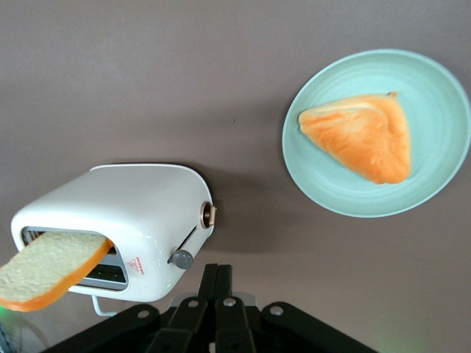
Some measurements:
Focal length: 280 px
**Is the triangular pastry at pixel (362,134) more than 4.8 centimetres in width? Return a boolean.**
True

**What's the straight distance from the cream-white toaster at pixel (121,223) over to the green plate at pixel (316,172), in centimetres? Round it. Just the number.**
25

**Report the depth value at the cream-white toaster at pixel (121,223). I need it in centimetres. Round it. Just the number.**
30

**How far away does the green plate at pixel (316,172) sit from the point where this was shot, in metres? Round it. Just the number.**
0.38

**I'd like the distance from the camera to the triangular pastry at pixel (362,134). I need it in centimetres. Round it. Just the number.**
31

